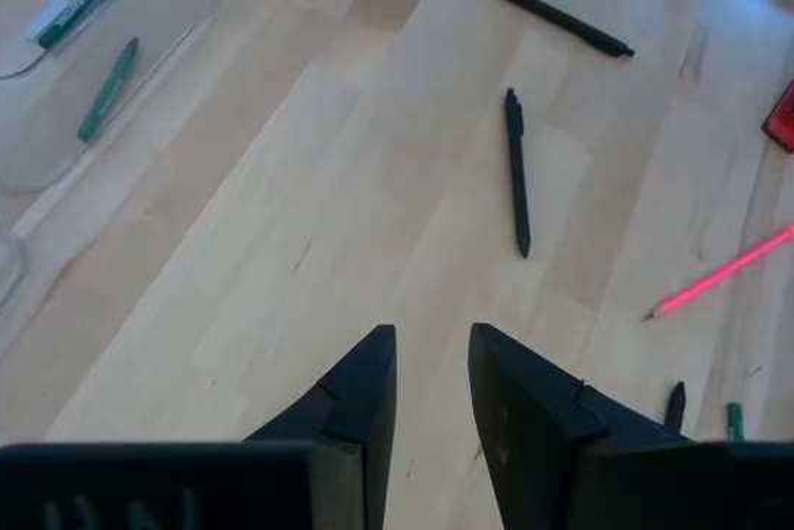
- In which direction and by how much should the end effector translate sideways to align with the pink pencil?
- Right 0.329 m
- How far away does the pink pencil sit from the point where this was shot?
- 0.396 m
